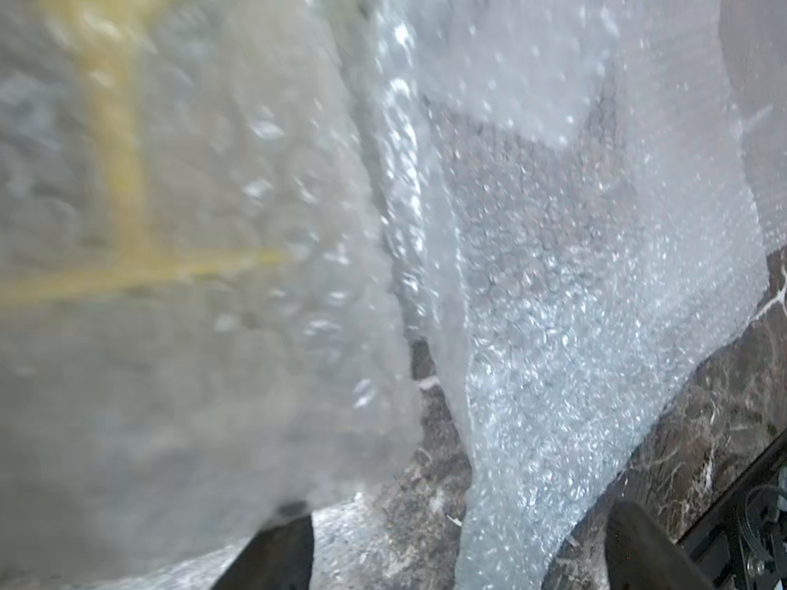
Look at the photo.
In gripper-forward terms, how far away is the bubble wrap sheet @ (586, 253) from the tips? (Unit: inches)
7.3
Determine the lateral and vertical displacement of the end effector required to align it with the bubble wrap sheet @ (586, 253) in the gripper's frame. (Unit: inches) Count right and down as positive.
(3.0, 1.2)
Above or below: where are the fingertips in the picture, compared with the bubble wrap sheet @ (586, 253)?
below
